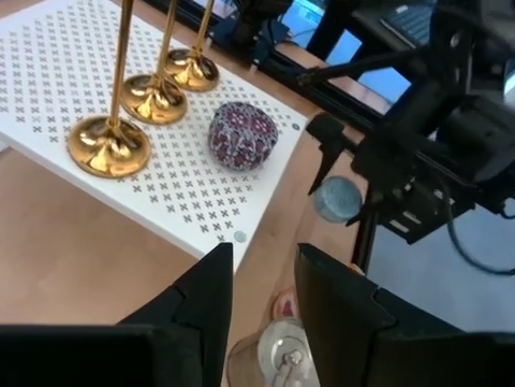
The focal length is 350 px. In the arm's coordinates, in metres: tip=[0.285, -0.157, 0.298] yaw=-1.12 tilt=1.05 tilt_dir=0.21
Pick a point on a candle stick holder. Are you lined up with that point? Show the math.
Candle stick holder: at (109, 144)
Going straight down, the gripper lands: below the picture
Offset right in the picture ≈ -0.062 m
Offset up in the picture ≈ 0.154 m
Picture right, in the arm's axes = (cos(yaw), sin(yaw)) = (cos(-1.12), sin(-1.12)) = (0.436, -0.900)
Picture up, in the arm's axes = (-sin(yaw), cos(yaw)) = (0.900, 0.436)
Move = offset right * picture right + offset up * picture up = -0.062 * (0.436, -0.900) + 0.154 * (0.900, 0.436) = (0.112, 0.123) m
New position = tip + move = (0.285, -0.157) + (0.112, 0.123) = (0.397, -0.034) m
Distance to move = sqrt(0.112^2 + 0.123^2) = 0.166 m
Lined up (within 0.02 m)? 0.166 >= 0.02, so no
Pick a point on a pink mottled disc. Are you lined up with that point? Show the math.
Pink mottled disc: at (243, 130)
Going straight down, the gripper lands: below the picture
Offset right in the picture ≈ 0.042 m
Offset up in the picture ≈ 0.182 m
Picture right, in the arm's axes = (cos(yaw), sin(yaw)) = (cos(-1.12), sin(-1.12)) = (0.436, -0.900)
Picture up, in the arm's axes = (-sin(yaw), cos(yaw)) = (0.900, 0.436)
Move = offset right * picture right + offset up * picture up = 0.042 * (0.436, -0.900) + 0.182 * (0.900, 0.436) = (0.182, 0.042) m
New position = tip + move = (0.285, -0.157) + (0.182, 0.042) = (0.467, -0.115) m
Distance to move = sqrt(0.182^2 + 0.042^2) = 0.187 m
Lined up (within 0.02 m)? 0.187 >= 0.02, so no
